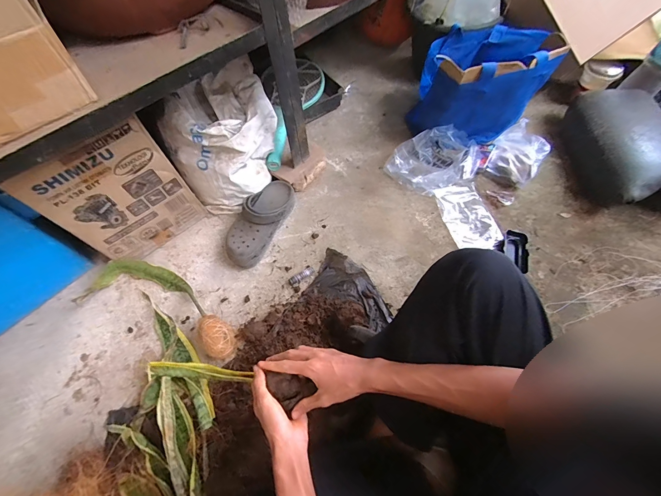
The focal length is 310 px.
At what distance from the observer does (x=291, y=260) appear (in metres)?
0.74

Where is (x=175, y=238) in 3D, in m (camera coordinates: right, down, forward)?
(-0.395, -0.025, 0.786)

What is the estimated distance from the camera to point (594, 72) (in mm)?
850

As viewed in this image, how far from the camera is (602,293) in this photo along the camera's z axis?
2.193ft

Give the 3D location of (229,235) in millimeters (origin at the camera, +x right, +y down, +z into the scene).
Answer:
(-233, -29, 714)

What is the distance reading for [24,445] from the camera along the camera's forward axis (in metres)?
0.60

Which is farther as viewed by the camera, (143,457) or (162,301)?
(162,301)

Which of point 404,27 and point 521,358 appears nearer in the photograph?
point 521,358

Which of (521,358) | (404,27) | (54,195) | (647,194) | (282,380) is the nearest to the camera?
(521,358)

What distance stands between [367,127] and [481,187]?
14.63 inches

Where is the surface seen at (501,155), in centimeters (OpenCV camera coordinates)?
(44.8, -24.2, 81.1)

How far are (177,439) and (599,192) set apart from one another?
1224mm

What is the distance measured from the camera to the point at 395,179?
0.84 metres

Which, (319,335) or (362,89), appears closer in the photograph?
(319,335)

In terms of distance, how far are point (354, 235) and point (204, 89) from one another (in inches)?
19.52

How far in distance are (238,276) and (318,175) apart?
35.0cm

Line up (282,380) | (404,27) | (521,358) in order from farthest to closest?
(404,27) > (282,380) > (521,358)

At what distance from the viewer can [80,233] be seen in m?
0.62

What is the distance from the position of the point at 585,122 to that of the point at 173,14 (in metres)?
1.00

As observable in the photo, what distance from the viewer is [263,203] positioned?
30.83 inches

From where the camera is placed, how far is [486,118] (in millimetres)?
786

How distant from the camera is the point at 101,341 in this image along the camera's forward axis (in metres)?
0.68

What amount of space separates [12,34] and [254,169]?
1.491 feet
